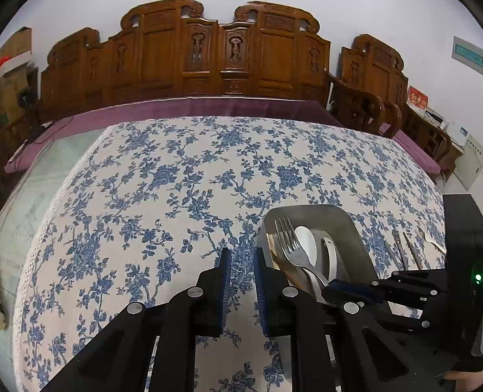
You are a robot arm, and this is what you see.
Query: Who's closer to the camera, the surface at (290, 166) or the surface at (267, 35)? Reply in plain English.
Result: The surface at (290, 166), I think.
Query: camera-to-surface at (344, 163) minus camera-to-surface at (76, 242)? Reply in plain English.
Result: The surface at (344, 163) is 8.1 inches farther back.
Query: Tell me the distance between the camera and the fork at (286, 240). Reply in plain English.
Result: 8.5 inches.
Query: Assess if the tray at (350, 221) is at a larger distance from the camera than the surface at (340, 136). Yes or no?
Result: No
Query: How far into the scene is the surface at (316, 54), counting from the camera? Reply in plain English.
Result: The depth is 37.5 inches.
